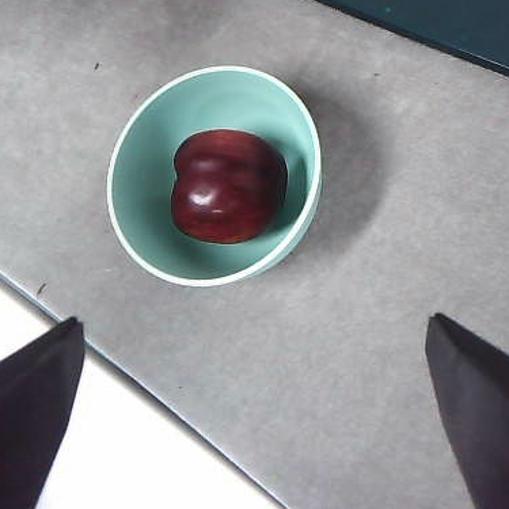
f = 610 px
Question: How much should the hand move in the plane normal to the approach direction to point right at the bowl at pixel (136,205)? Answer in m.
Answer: Move 0.068 m left and 0.062 m down.

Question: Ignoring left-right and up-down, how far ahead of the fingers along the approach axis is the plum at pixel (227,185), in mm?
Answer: 188 mm ahead.

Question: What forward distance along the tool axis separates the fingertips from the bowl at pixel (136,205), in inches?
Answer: Looks like 8.5 in.

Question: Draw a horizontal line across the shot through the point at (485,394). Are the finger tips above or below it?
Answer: The finger tips appear above the point at (485,394) in the shot.

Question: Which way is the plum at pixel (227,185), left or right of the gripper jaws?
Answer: Going by the photo, left.

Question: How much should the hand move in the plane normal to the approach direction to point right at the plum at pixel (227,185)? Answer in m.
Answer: It's 0.015 m left and 0.039 m down.

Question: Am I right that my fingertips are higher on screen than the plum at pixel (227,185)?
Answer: No.

